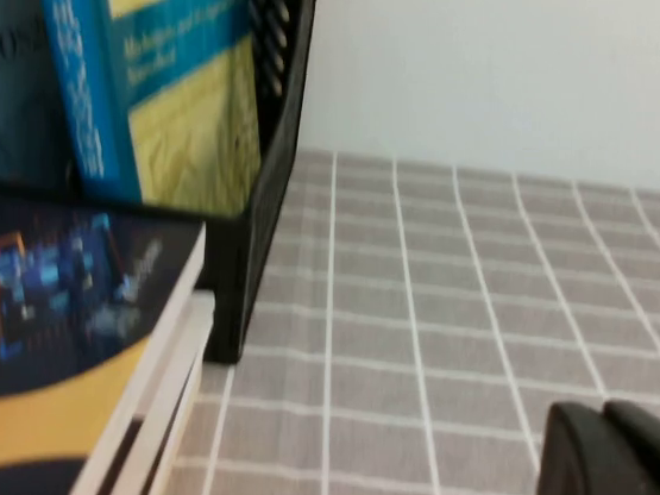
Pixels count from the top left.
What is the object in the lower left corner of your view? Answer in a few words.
A book lying flat.

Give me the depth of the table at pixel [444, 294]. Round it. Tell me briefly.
Estimated at 17 inches.

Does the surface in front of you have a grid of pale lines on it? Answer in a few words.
Yes, it does.

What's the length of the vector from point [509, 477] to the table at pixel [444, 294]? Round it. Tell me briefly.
approx 5 inches

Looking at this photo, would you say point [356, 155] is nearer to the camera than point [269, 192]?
Nope.

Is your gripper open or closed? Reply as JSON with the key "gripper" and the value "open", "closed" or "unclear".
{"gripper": "unclear"}

